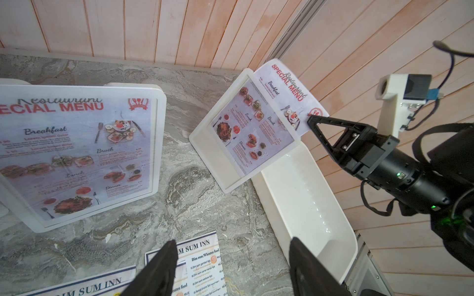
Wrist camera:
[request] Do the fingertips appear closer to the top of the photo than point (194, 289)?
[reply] Yes.
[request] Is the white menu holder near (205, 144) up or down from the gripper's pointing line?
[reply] The gripper should go down.
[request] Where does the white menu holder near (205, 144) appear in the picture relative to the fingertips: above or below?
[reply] The white menu holder near (205, 144) appears above the fingertips in the picture.
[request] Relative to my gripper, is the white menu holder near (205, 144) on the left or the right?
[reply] My answer: left.
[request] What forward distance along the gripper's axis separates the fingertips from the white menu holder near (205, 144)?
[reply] Approximately 11.7 in.
